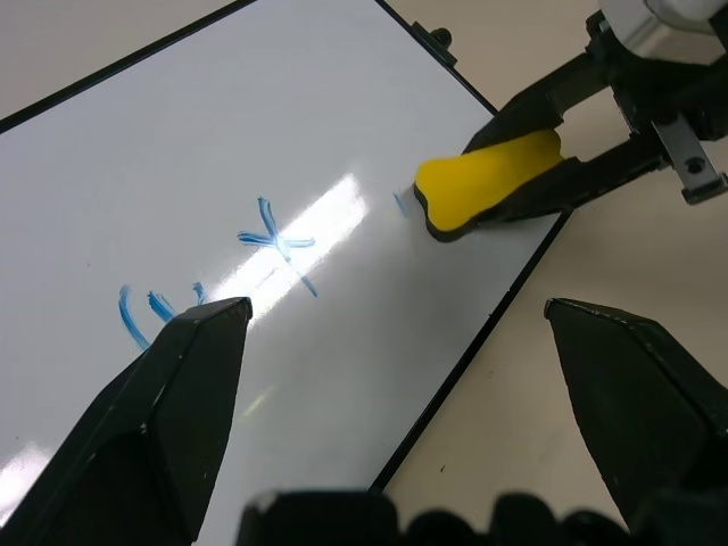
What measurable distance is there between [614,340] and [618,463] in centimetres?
2.1

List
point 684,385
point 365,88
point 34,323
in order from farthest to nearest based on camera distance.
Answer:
point 365,88
point 34,323
point 684,385

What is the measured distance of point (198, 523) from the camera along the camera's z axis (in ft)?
0.238

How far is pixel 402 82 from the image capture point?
239 millimetres

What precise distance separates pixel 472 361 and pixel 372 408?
0.051 meters

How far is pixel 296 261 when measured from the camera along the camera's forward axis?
18.5cm

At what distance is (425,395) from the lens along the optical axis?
0.602 feet

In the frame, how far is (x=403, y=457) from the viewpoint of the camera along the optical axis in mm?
172

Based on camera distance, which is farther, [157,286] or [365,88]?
[365,88]

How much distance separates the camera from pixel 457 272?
20.8 centimetres

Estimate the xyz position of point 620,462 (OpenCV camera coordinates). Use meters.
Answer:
(0.044, 0.032, 0.076)

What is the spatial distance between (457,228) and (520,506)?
0.151 m

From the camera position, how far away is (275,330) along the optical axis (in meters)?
0.173

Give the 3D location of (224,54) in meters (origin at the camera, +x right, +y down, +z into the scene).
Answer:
(-0.066, -0.106, 0.211)

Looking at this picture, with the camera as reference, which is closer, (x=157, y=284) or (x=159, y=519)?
(x=159, y=519)

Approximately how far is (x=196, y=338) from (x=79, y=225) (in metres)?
0.121

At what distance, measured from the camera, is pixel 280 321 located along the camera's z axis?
0.175m

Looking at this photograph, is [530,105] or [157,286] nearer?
[157,286]

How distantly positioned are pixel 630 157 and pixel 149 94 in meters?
0.195

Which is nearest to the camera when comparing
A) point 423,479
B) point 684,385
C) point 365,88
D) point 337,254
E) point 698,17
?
point 684,385

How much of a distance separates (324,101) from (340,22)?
5.8cm

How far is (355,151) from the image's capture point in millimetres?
214

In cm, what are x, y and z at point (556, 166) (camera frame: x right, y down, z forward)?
(7.8, -4.5, 18.0)
